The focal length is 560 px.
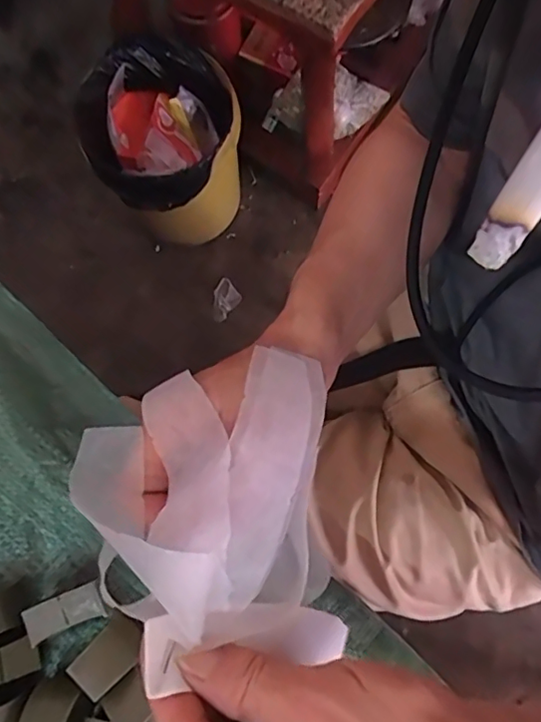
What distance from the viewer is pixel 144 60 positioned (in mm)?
1004

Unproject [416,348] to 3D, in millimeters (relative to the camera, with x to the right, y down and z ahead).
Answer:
(117, -10, 445)

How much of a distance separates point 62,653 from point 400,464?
0.271 meters

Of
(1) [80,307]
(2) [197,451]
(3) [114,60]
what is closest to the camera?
(2) [197,451]

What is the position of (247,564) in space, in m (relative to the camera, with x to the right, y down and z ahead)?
(-0.010, 0.086, 0.235)

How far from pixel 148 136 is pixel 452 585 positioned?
0.893 m

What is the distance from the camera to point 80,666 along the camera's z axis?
0.306m

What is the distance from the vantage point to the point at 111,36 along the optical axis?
4.741ft

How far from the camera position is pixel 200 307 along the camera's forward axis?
1166 millimetres

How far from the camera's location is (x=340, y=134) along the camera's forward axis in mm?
1065

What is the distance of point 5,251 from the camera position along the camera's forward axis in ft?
3.967

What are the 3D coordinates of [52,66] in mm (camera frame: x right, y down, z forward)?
(-506, -682, 1292)

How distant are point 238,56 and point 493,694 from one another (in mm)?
1252

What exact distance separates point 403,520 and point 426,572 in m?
0.045

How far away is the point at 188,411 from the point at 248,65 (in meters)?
1.042

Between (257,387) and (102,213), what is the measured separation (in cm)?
112.1

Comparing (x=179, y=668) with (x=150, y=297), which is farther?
(x=150, y=297)

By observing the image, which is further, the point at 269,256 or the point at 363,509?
the point at 269,256

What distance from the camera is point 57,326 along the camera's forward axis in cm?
114.9

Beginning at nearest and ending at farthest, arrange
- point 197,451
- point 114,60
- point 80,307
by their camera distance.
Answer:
1. point 197,451
2. point 114,60
3. point 80,307

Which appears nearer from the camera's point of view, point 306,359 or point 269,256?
point 306,359

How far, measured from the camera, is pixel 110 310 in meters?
1.180

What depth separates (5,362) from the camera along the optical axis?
40.2cm
